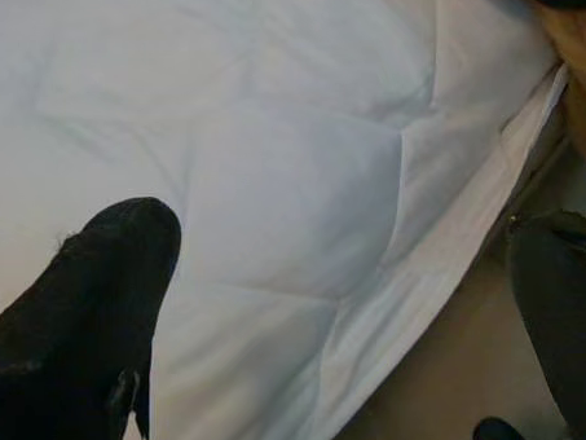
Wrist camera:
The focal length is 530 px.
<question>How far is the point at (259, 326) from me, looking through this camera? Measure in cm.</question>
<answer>26.9cm</answer>
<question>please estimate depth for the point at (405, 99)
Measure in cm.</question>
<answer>31.8cm</answer>
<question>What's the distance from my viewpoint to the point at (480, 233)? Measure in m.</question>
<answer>0.346m</answer>
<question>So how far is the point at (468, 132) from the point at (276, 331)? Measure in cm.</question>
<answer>17.8cm</answer>
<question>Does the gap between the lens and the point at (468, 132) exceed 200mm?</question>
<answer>yes</answer>
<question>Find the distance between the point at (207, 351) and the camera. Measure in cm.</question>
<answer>25.8cm</answer>
